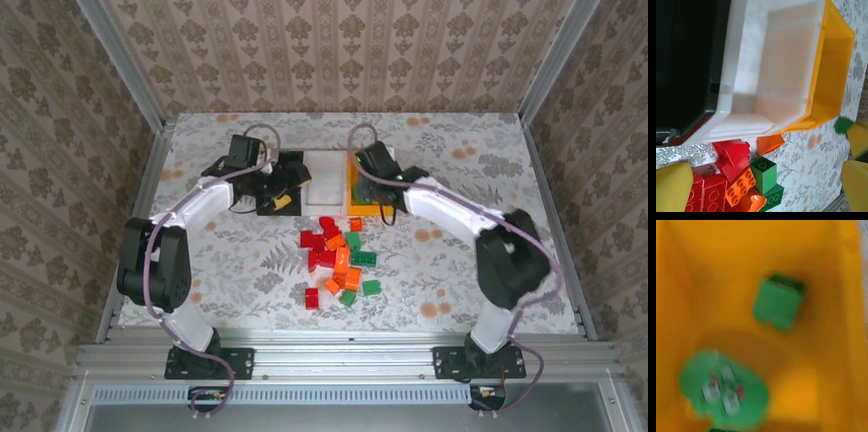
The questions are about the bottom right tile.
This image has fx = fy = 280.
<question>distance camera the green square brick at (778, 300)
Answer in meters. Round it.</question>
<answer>Around 0.19 meters.</answer>
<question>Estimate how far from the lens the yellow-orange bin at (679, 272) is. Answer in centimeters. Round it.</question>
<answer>It's 18 centimeters away.</answer>
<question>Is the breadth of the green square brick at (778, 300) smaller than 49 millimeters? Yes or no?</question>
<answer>Yes.</answer>
